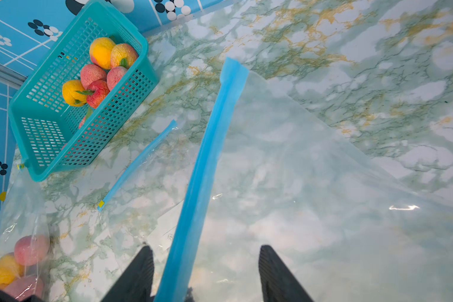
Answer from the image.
- Can you estimate how wide the teal basket actually is?
A) 649 mm
B) 354 mm
C) 193 mm
D) 106 mm
- B)
- What's the distance from my viewpoint to the pink fruit located at (x=31, y=247)?
A) 1851 mm
B) 900 mm
C) 437 mm
D) 3807 mm
- C)
- Distance from the peach located at (x=93, y=74) to the pink fruit located at (x=31, y=247)?
A) 790 mm
B) 194 mm
C) 96 mm
D) 392 mm
- D)
